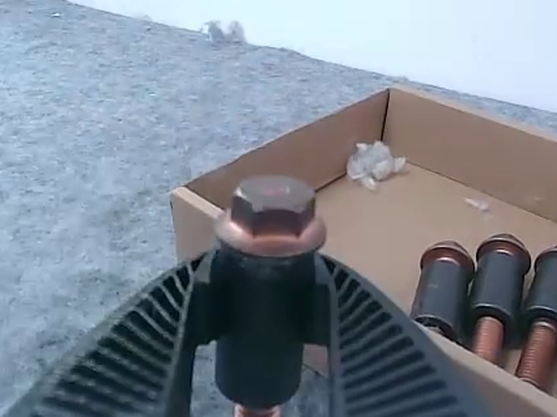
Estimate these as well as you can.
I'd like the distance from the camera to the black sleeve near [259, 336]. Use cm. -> 11.6cm
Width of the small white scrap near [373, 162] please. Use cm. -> 2.3cm
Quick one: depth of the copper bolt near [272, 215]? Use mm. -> 111mm
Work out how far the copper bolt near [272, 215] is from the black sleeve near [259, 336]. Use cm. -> 2.5cm
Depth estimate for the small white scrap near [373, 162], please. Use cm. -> 31.7cm
